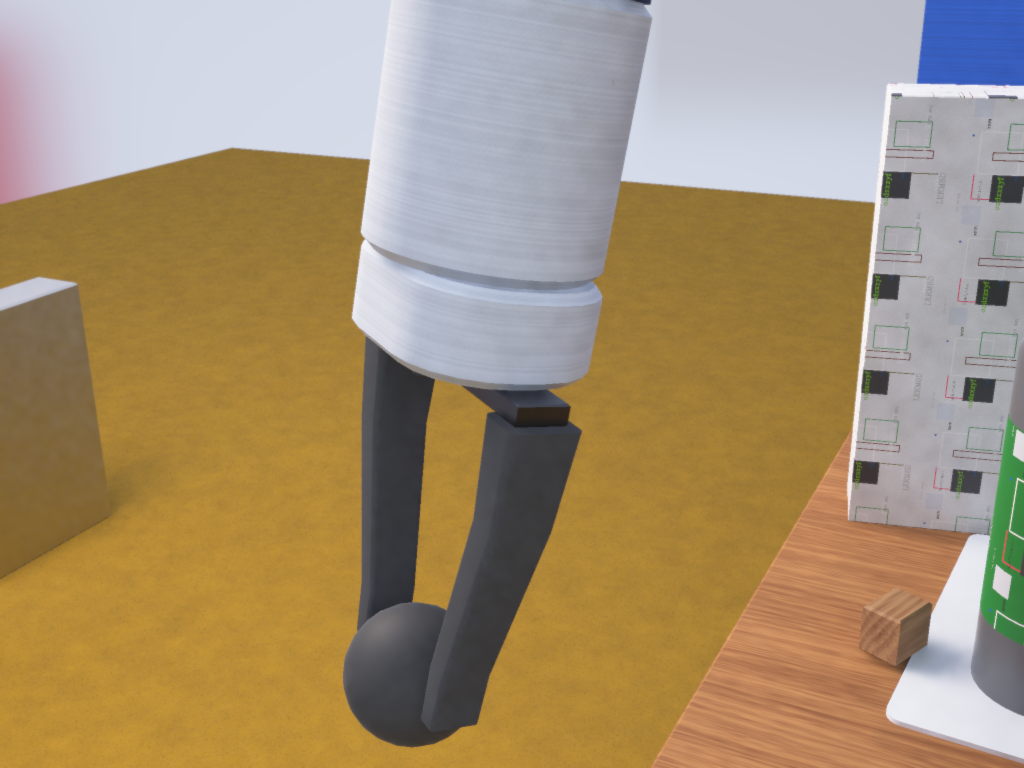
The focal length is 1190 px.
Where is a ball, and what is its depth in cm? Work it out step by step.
Position in the image: (394, 673)
Endpoints: (390, 607), (405, 746)
Apparent size = √((405 − 390)² + (746 − 607)²) = 140 px
Actual size ≈ 4.0 cm
Distance from the camera = focal length × actual size / apparent size = 1190 × 4.0 / 140 = 34.0 cm
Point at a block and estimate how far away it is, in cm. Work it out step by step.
Position in the image: (895, 626)
Endpoints: (890, 663), (900, 589)
Apparent size = √((900 − 890)² + (663 − 589)²) = 75 px
Actual size ≈ 4.2 cm
Distance from the camera = focal length × actual size / apparent size = 1190 × 4.2 / 75 = 66.6 cm
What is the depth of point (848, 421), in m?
2.81
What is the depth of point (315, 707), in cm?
179.8
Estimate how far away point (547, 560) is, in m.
2.21
